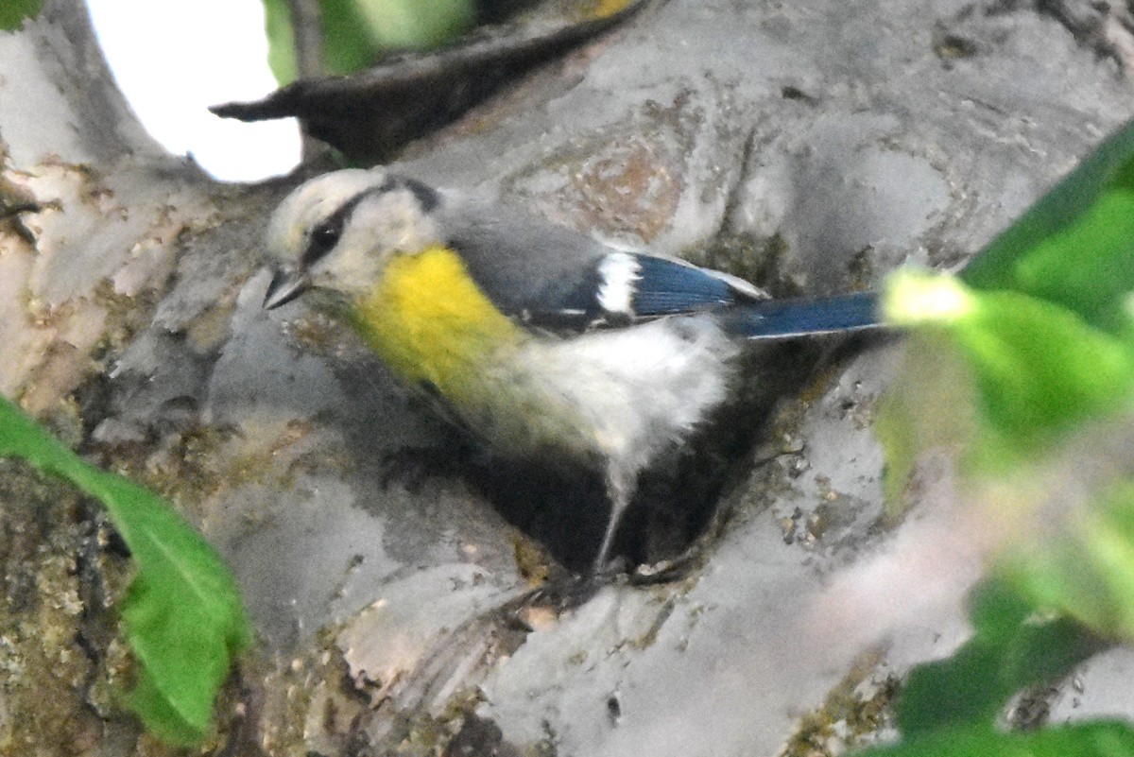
- The bird — how wide is it in reality? (in mm)
= 44
- Please, the length of the bird? (in mm)
= 115
